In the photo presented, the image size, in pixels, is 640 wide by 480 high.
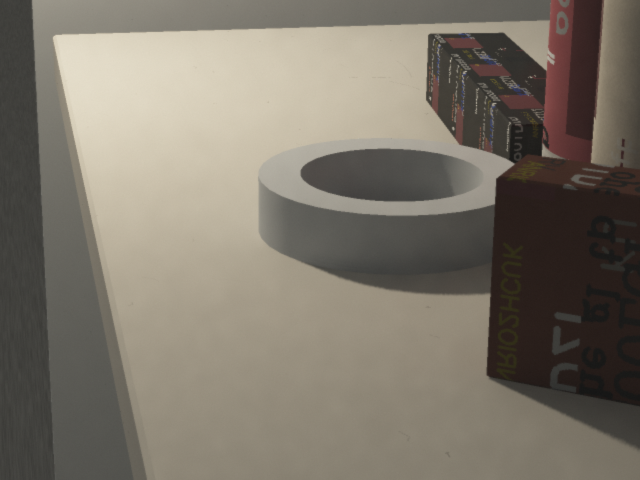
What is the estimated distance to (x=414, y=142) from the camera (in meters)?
0.700

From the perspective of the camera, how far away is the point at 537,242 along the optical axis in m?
0.497

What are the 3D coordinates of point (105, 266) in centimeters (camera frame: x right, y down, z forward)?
(-8.4, 1.0, 61.7)

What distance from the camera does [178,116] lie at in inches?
32.76

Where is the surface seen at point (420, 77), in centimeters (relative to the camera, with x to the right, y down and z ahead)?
(5.9, -9.5, 92.3)

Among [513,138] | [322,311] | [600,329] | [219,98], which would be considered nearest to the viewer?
[600,329]

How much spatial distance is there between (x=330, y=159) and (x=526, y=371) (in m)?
0.196

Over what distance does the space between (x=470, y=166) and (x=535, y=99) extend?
0.068m

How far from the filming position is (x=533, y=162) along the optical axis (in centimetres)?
51.1

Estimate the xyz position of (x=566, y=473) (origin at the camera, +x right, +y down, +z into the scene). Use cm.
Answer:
(7.1, 6.7, 45.6)

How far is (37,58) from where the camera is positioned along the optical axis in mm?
1108

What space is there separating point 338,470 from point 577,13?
0.752 feet

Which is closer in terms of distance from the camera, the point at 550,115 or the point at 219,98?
the point at 550,115

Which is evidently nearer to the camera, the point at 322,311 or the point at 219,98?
the point at 322,311

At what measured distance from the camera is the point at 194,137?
79.3cm

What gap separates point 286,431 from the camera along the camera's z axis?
0.479 m

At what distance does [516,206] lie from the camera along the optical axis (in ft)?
1.629

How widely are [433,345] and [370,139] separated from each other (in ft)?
0.589

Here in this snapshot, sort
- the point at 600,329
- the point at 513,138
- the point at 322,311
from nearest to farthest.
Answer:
the point at 600,329
the point at 322,311
the point at 513,138

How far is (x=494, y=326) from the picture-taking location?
512 millimetres

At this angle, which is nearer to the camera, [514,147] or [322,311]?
[322,311]

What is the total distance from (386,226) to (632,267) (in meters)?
0.138

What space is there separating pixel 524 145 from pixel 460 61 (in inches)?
4.85
